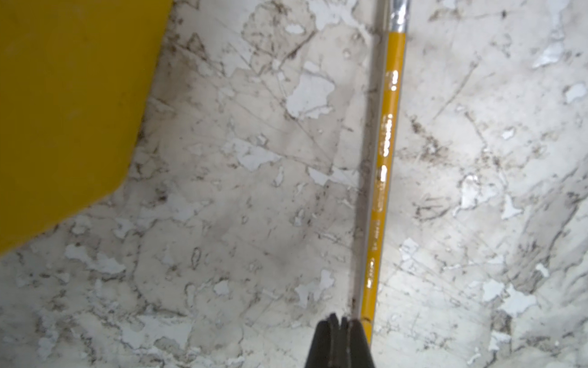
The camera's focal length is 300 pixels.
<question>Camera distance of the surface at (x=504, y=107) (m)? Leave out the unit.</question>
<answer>0.088</answer>
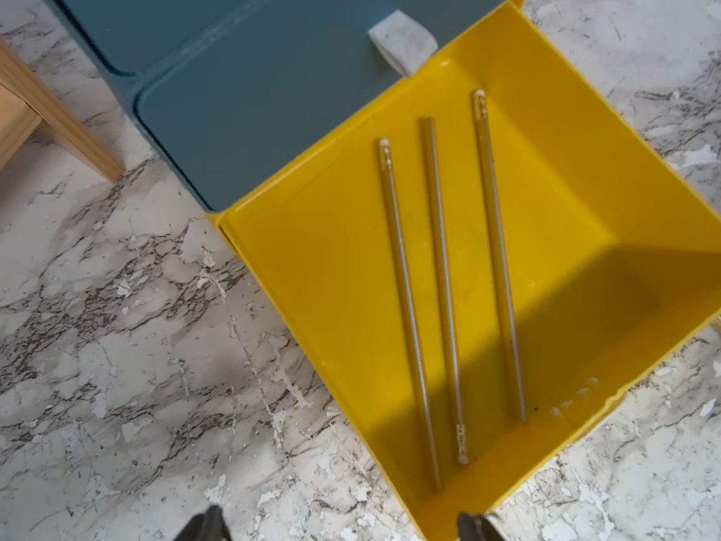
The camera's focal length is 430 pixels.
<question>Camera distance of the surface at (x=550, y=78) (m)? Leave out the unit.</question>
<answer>0.238</answer>
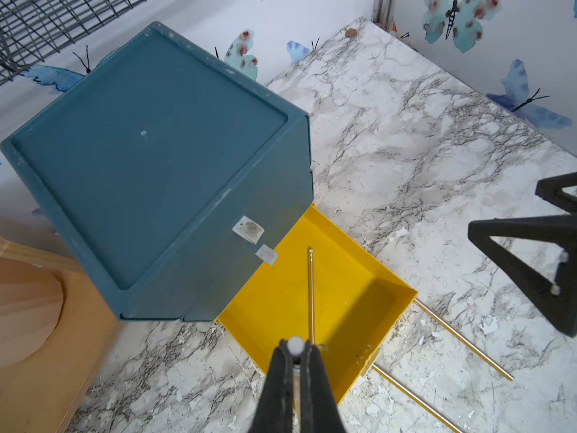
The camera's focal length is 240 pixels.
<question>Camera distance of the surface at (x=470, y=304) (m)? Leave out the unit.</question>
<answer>0.327</answer>
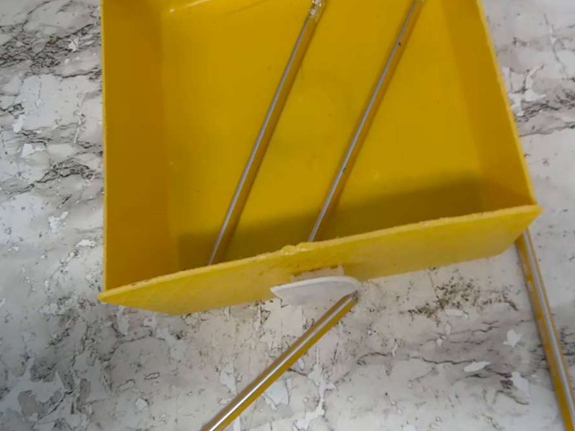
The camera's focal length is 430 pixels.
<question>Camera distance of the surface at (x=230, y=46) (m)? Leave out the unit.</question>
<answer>0.294</answer>
